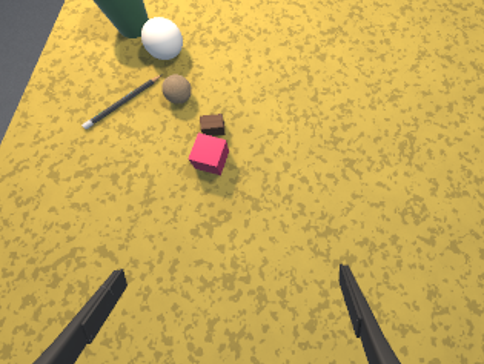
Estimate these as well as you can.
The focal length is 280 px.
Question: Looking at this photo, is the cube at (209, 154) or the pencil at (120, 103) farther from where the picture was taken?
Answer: the pencil

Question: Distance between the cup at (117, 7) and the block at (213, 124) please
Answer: 209 mm

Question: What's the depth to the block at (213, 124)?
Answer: 377 mm

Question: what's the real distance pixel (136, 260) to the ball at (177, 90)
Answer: 223 mm

